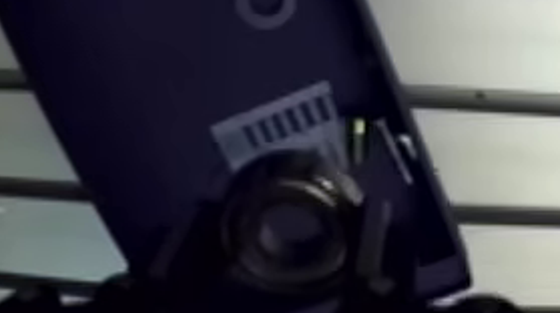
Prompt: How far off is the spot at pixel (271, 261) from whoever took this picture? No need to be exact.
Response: 18 centimetres

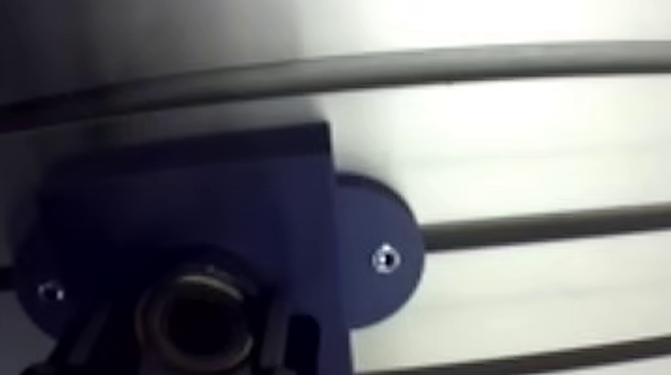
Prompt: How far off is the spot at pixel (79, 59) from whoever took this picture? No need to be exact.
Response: 18 centimetres

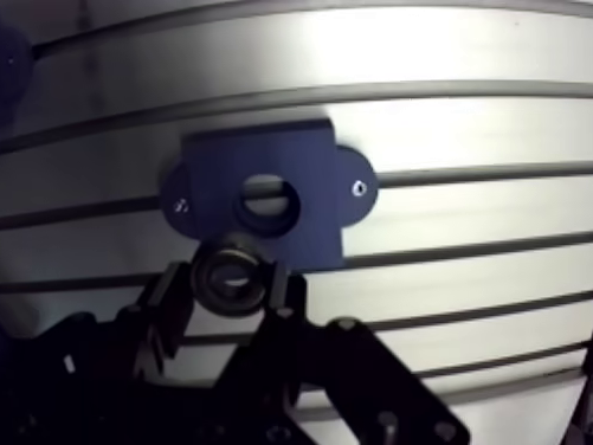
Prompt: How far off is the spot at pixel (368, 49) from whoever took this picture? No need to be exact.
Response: 22 centimetres

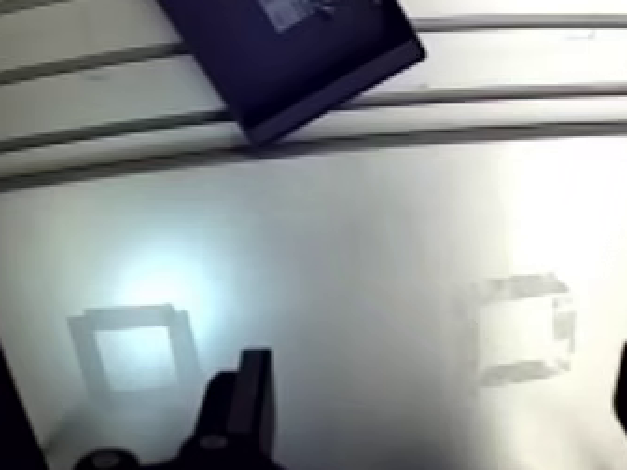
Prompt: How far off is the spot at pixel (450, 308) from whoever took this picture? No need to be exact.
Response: 53 centimetres

